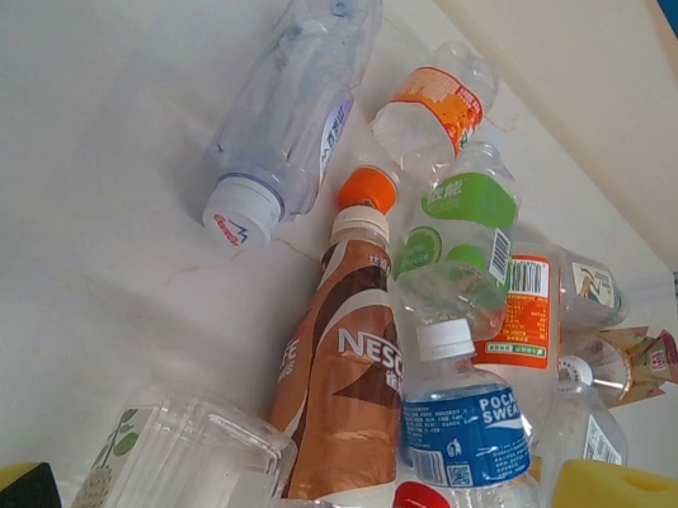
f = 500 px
**Question:** In this photo, which edge of the orange cap at [368, 187] faces toward the white cap at [241, 212]: left or right?
**Answer:** Left.

**Question:** Sweeping your eyes across the image from right to left, which do you reach first, the orange cap at [368, 187] or the white cap at [241, 212]?
**Answer:** The orange cap.

